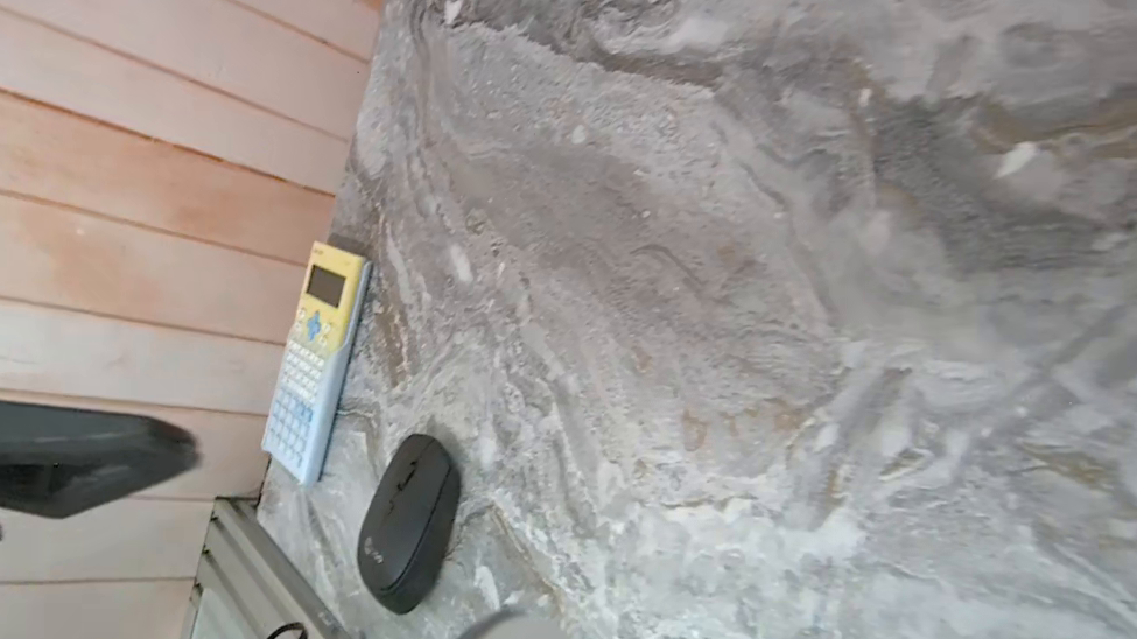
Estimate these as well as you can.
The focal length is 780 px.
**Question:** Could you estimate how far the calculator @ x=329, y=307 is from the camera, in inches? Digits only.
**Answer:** 23

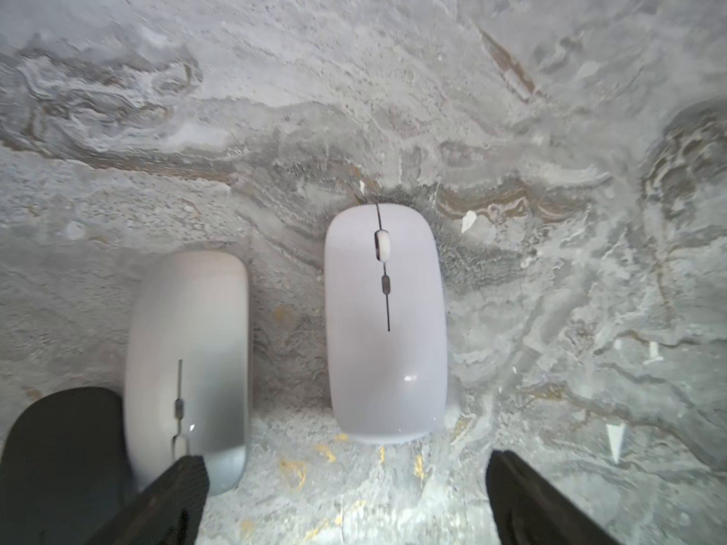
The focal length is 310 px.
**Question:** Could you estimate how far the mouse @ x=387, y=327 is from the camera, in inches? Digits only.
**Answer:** 6

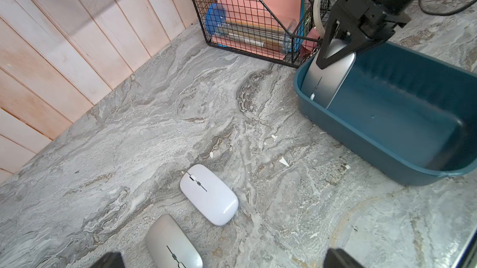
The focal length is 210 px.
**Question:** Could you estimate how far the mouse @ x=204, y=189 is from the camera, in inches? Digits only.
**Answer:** 14

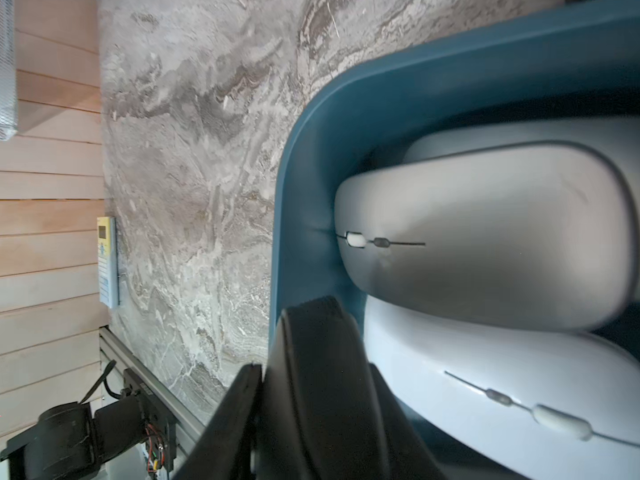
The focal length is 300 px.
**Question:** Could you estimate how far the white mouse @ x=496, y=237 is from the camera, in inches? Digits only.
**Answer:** 4

